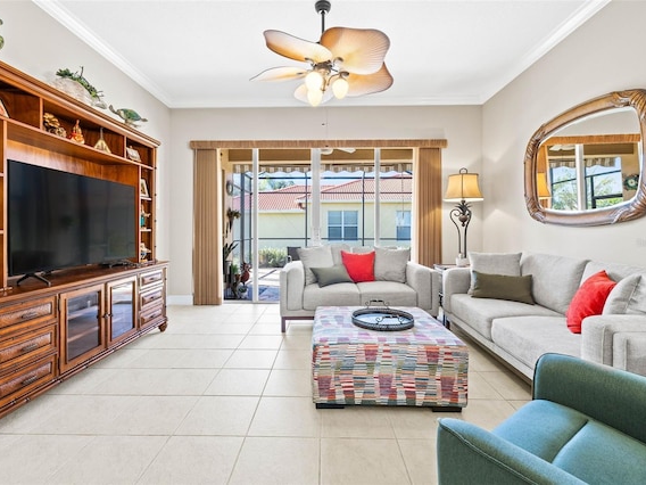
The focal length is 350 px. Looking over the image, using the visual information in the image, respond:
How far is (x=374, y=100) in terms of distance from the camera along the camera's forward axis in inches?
187

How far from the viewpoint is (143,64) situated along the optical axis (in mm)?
3787

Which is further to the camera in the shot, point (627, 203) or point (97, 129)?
point (97, 129)

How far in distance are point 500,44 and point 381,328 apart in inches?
124

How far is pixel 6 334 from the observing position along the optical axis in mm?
1842

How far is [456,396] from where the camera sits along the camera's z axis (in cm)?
207

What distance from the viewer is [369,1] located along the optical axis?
9.24 ft

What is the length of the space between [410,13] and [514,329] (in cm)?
266

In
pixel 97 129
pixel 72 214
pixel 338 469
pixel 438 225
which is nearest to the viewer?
pixel 338 469

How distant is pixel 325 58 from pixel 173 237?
360 cm

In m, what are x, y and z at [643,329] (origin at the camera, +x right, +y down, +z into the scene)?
(1.47, 0.40, 1.63)

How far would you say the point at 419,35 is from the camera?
3.31m

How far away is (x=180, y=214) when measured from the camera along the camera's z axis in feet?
16.1

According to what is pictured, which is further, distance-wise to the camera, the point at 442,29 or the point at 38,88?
the point at 442,29

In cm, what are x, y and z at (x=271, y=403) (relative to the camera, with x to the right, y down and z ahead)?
(-33, 102, 218)

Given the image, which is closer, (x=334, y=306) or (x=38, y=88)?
(x=38, y=88)

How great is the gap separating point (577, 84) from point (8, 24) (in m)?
4.56

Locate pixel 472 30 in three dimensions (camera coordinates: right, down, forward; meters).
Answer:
(1.38, -1.97, 3.25)

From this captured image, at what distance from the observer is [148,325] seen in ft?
11.0

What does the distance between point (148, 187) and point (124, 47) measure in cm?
141

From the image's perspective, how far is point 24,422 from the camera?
6.31ft

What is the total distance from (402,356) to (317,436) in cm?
66

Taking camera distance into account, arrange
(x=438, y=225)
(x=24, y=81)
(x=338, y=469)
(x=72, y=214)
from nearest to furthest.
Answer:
(x=338, y=469) < (x=24, y=81) < (x=72, y=214) < (x=438, y=225)
